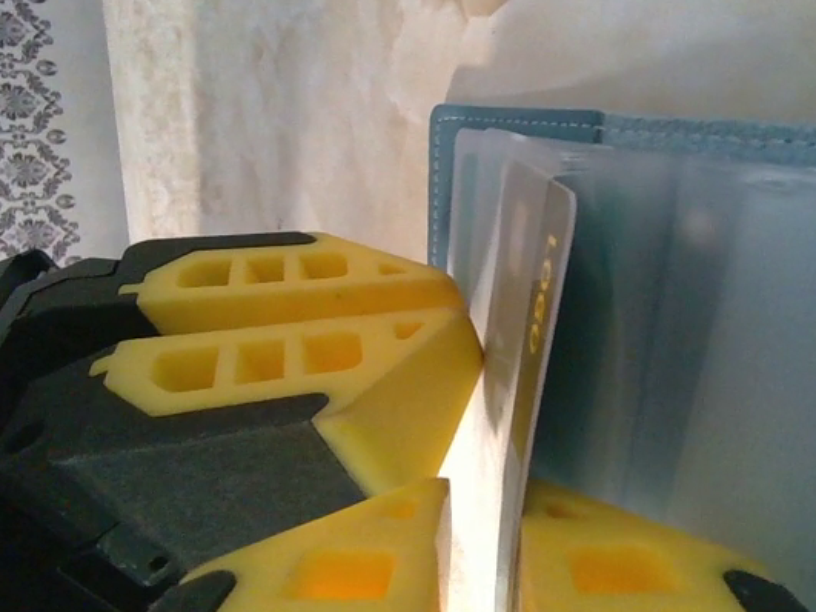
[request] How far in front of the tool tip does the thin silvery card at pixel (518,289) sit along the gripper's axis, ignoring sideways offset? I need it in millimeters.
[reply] 31
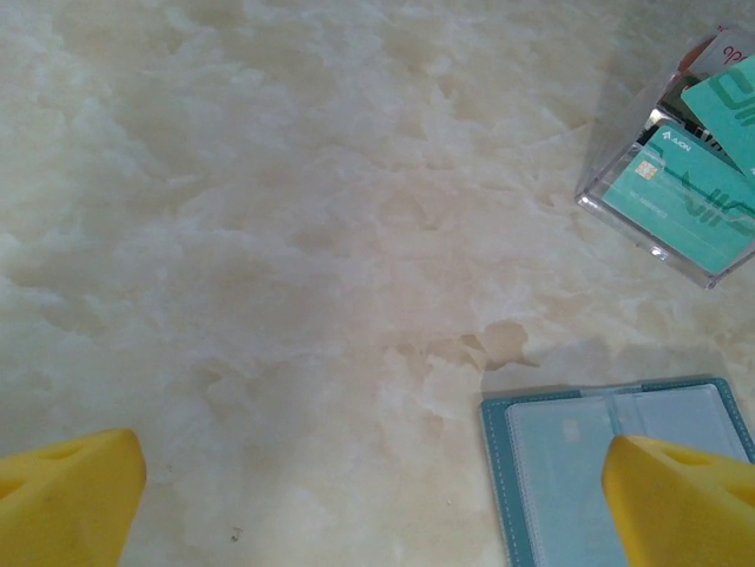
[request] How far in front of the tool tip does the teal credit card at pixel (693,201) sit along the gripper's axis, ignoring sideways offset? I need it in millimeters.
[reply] 210
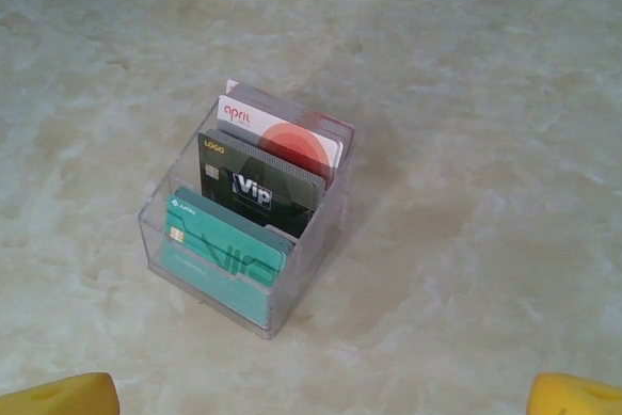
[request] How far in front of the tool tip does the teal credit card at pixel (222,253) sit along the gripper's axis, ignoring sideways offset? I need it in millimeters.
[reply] 159
